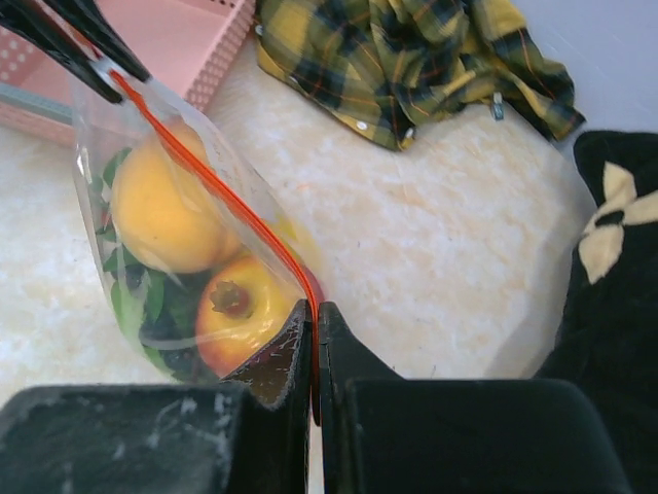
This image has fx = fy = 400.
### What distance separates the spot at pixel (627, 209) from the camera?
40.4cm

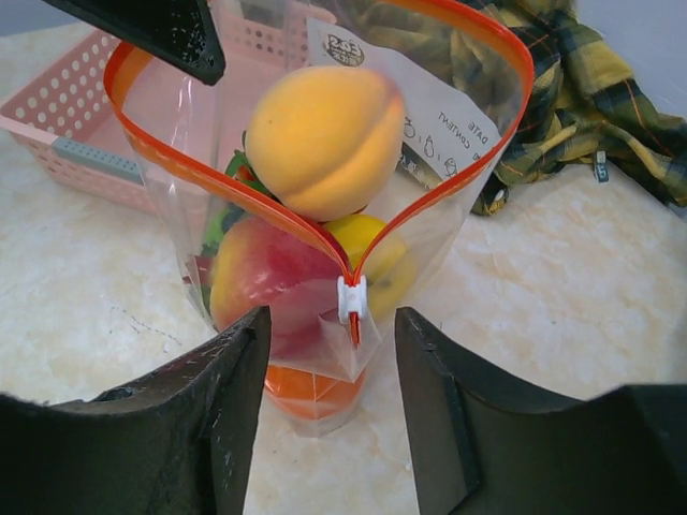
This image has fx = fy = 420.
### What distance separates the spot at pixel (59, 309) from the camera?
34.1cm

